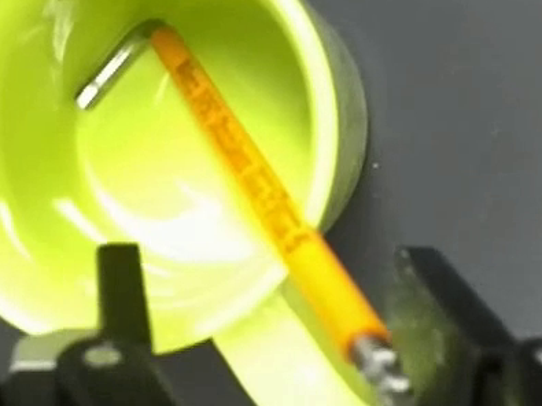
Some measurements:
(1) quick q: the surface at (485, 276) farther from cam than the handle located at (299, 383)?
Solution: yes
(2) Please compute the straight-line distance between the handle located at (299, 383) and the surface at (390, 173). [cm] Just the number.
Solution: 9.0
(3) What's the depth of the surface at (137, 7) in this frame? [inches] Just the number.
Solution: 10.4
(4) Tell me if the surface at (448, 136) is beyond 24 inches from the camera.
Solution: no
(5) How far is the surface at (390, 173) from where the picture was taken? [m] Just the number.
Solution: 0.277
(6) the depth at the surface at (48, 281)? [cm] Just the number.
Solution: 20.3
